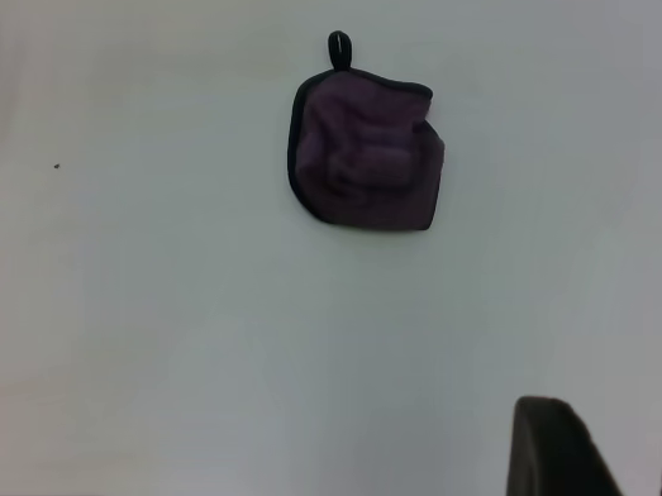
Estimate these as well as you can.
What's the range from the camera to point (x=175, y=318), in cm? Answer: 51.6 centimetres
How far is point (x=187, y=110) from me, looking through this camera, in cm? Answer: 60.9 centimetres
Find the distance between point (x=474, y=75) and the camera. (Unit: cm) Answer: 64.3 centimetres
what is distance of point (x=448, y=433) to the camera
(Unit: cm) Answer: 48.4 centimetres
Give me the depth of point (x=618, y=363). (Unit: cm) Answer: 51.5 centimetres
